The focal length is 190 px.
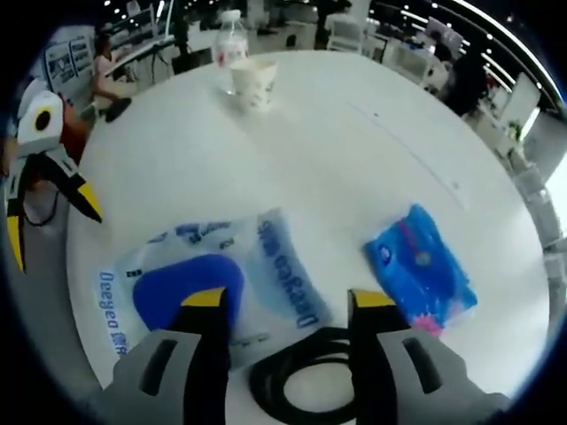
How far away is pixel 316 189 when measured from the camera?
0.651 feet

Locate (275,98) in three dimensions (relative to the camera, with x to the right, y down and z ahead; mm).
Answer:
(-22, -202, 300)

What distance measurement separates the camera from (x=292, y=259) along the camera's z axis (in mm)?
132

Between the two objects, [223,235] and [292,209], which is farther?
[292,209]

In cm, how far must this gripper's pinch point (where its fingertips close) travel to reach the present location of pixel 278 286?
1.9

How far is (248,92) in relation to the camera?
0.766 ft

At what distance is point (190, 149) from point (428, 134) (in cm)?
45.5

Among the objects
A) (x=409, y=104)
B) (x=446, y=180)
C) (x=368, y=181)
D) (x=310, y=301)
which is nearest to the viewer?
(x=310, y=301)

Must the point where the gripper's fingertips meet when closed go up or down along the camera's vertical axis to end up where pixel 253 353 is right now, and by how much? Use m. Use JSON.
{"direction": "down", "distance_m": 0.047}

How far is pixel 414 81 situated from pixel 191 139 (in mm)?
2363

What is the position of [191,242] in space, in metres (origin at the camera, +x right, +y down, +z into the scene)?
(-0.086, 0.030, 0.152)

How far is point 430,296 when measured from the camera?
130 millimetres

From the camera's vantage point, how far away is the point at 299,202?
188 mm

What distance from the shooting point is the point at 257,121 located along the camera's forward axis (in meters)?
0.257

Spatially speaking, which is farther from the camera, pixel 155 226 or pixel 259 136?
pixel 259 136

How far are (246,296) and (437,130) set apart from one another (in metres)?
0.514

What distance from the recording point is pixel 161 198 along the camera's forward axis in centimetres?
18.0

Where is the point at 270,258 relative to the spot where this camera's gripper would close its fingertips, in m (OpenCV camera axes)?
(-0.024, -0.017, 0.015)

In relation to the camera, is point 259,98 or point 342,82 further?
point 342,82

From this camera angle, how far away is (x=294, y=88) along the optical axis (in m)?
0.332

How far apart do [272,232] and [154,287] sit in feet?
0.382

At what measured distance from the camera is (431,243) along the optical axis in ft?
0.425

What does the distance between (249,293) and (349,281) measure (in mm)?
85

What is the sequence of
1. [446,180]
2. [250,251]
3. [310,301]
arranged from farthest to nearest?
[446,180], [250,251], [310,301]

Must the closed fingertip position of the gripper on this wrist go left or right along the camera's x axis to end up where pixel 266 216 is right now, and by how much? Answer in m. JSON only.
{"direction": "left", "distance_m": 0.029}

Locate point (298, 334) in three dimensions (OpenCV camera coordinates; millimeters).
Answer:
(8, 88, 112)

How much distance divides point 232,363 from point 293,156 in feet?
0.724
